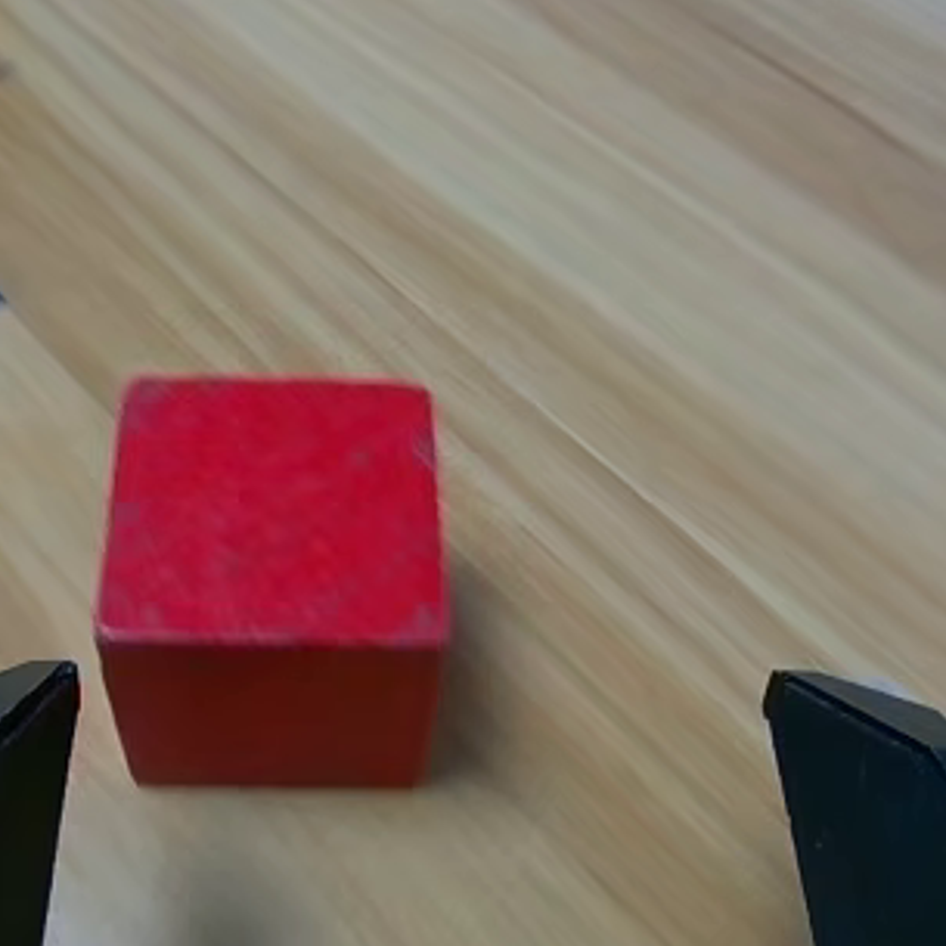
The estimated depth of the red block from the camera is 5 inches.
